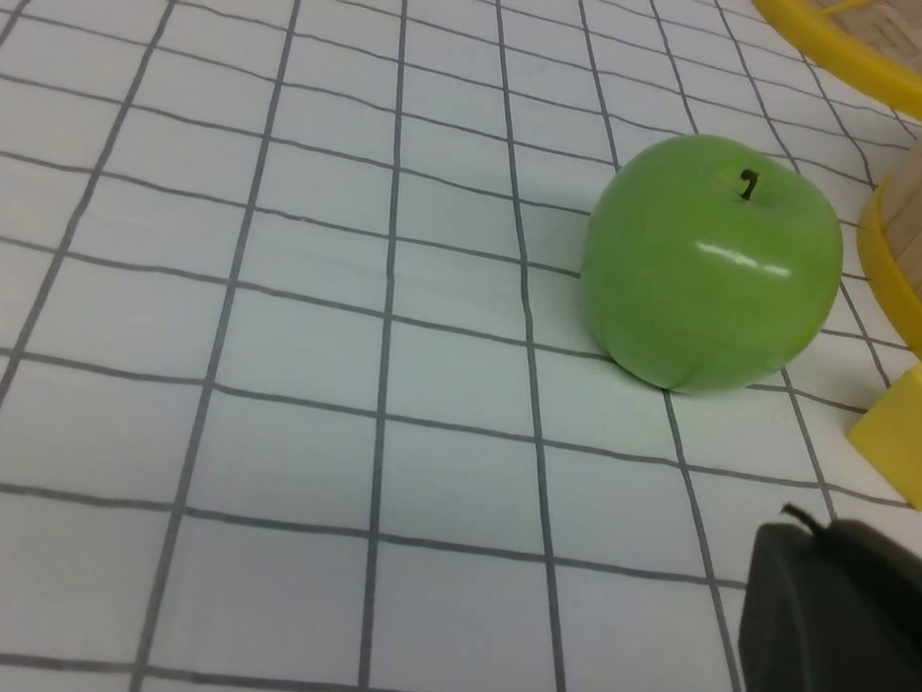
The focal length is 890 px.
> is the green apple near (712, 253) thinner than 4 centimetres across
No
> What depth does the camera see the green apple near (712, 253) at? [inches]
9.7
